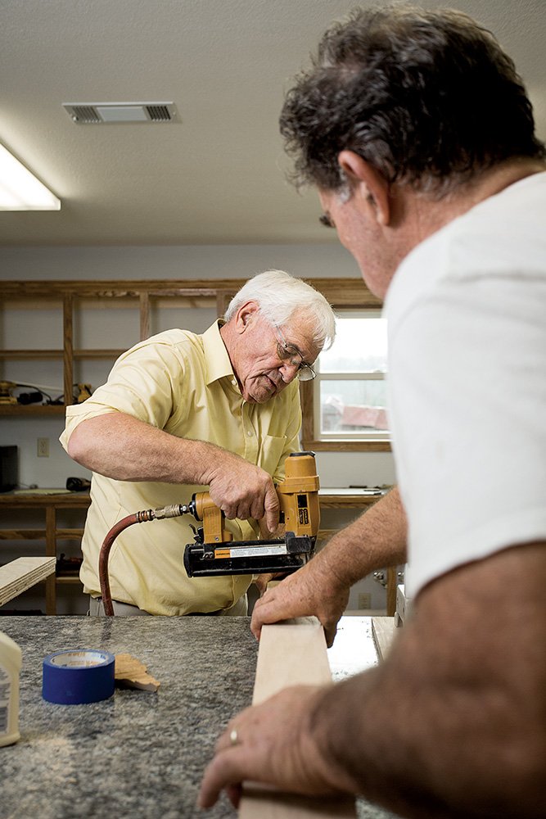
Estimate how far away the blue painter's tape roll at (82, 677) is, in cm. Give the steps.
Edges: (42, 677), (114, 677)
Physical span ≈ 12.3 cm
Span in the image = 114 − 42 = 72 px
Focal length ≈ 720 px
Distance = focal length × physical span ÷ span in the image = 720 × 12.3 ÷ 72 = 123.0 cm
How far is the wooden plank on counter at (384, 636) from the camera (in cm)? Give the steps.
Edges: (375, 616), (382, 660)
Physical span ≈ 12.5 cm
Span in the image = √((382 − 375)² + (660 − 616)²) = 45 px
Distance = focal length × physical span ÷ span in the image = 720 × 12.5 ÷ 45 = 200.0 cm
